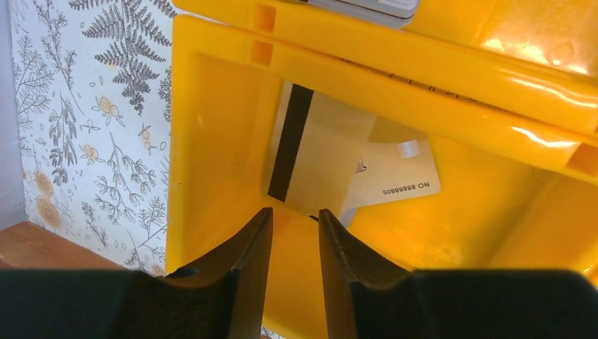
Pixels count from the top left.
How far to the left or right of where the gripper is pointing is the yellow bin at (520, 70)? 0.053 meters to the right
